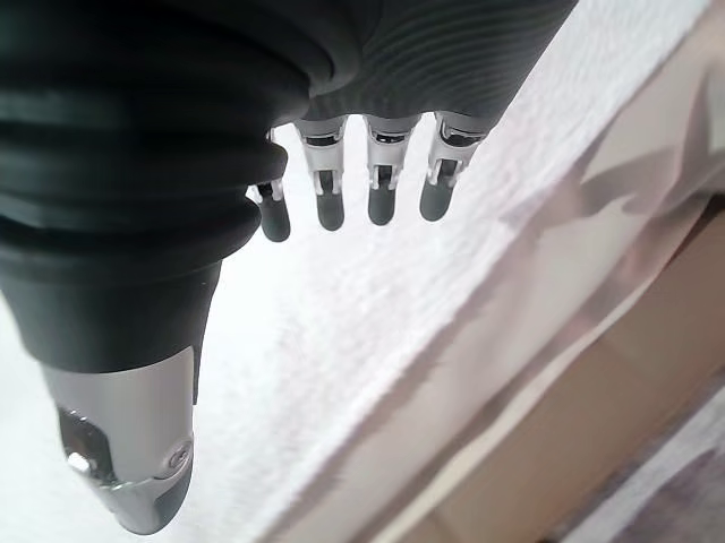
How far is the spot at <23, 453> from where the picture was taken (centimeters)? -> I'd estimate 32.8 cm.
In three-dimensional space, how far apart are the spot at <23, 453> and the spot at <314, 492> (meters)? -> 0.278 m
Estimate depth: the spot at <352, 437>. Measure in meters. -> Looks like 0.266 m.
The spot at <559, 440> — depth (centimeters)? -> The depth is 28.8 cm.
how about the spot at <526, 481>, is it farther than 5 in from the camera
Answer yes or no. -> Yes.
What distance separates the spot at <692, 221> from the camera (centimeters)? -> Looks like 27.2 cm.
